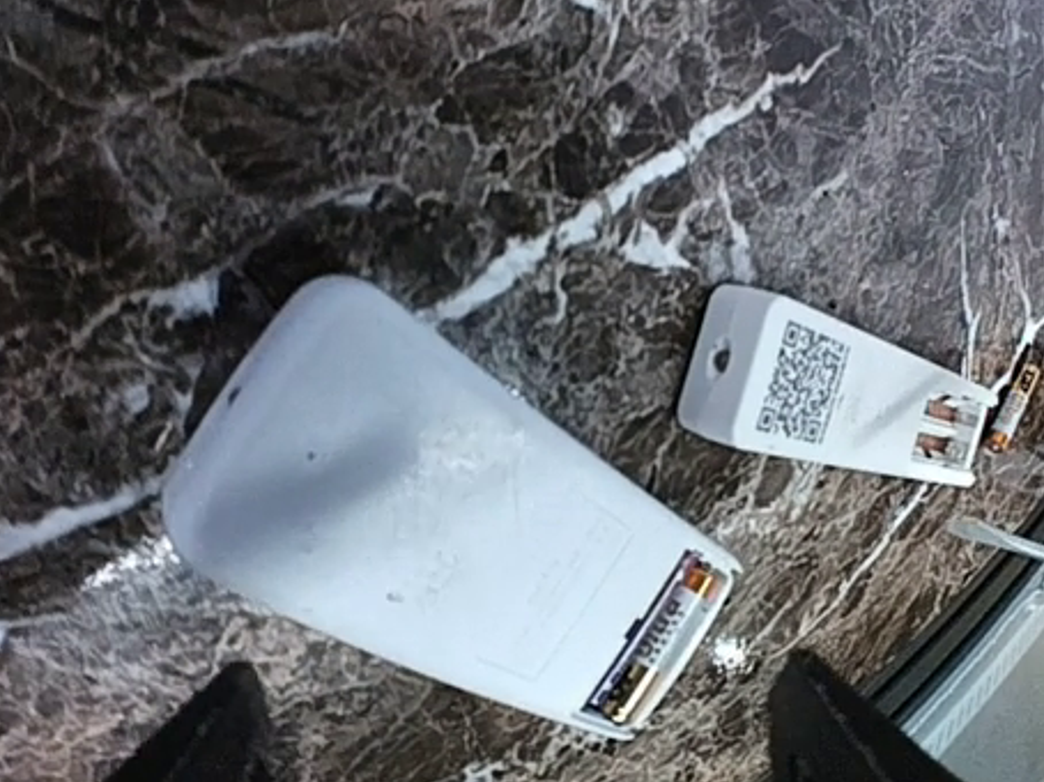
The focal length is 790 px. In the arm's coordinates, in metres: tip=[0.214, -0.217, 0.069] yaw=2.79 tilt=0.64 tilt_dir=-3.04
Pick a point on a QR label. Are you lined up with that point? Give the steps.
QR label: at (812, 359)
Going straight down, the gripper lands at: (390, 576)
Gap right in the picture ≈ 0.104 m
Gap up in the picture ≈ 0.022 m
Picture right, in the arm's axes = (cos(yaw), sin(yaw)) = (cos(2.79), sin(2.79)) = (-0.939, 0.344)
Picture up, in the arm's axes = (-sin(yaw), cos(yaw)) = (-0.344, -0.939)
Move = gap right · picture right + gap up · picture up = 0.104 · (-0.939, 0.344) + 0.022 · (-0.344, -0.939) = (-0.105, 0.015) m
Goal = tip + move = (0.214, -0.217) + (-0.105, 0.015) = (0.109, -0.202) m
Length of the move = √((-0.105)² + 0.015²) = 0.106 m
Lined up (within 0.02 m)? 0.106 ≥ 0.02, so no
